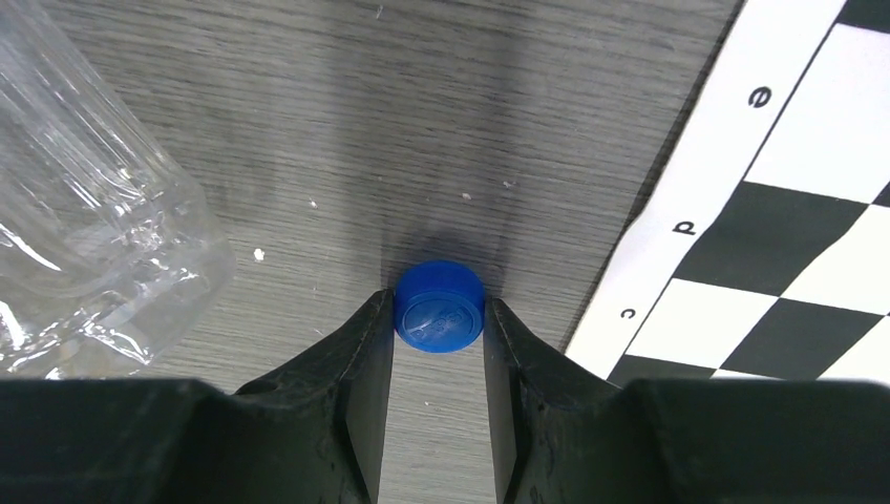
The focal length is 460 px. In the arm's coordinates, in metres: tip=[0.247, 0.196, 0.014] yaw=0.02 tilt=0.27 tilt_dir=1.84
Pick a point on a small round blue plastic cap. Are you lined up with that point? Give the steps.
Small round blue plastic cap: pixel (440, 291)
Where the gripper would land: (438, 304)
Error right in the image ~ 0.001 m
Error up in the image ~ 0.013 m
Image right, in the arm's axes = (cos(yaw), sin(yaw)) = (cos(0.02), sin(0.02)) = (1.000, 0.020)
Image up, in the arm's axes = (-sin(yaw), cos(yaw)) = (-0.020, 1.000)
Move = error right * image right + error up * image up = 0.001 * (1.000, 0.020) + 0.013 * (-0.020, 1.000) = (0.001, 0.013) m
Target = tip + move = (0.247, 0.196) + (0.001, 0.013) = (0.248, 0.209) m
Length of the move = sqrt(0.001**2 + 0.013**2) = 0.013 m
Lined up (within 0.02 m)? 0.013 < 0.02, so yes
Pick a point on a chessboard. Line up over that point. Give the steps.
Chessboard: pixel (743, 294)
Where the gripper would land: (438, 304)
Error right in the image ~ 0.097 m
Error up in the image ~ 0.006 m
Image right, in the arm's axes = (cos(yaw), sin(yaw)) = (cos(0.02), sin(0.02)) = (1.000, 0.020)
Image up, in the arm's axes = (-sin(yaw), cos(yaw)) = (-0.020, 1.000)
Move = error right * image right + error up * image up = 0.097 * (1.000, 0.020) + 0.006 * (-0.020, 1.000) = (0.097, 0.008) m
Target = tip + move = (0.247, 0.196) + (0.097, 0.008) = (0.344, 0.204) m
Length of the move = sqrt(0.097**2 + 0.008**2) = 0.097 m
Lined up to begin with (within 0.02 m)? 0.097 >= 0.02, so no
